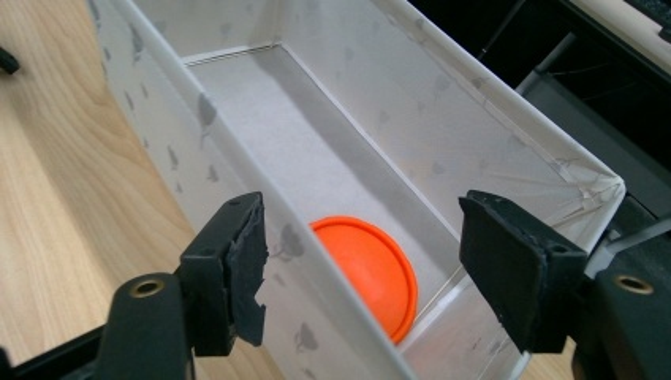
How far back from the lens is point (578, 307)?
68 mm.
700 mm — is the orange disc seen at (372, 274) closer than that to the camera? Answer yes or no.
Yes.
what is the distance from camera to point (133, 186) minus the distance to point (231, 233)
288 mm.
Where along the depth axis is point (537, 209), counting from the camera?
363 mm.
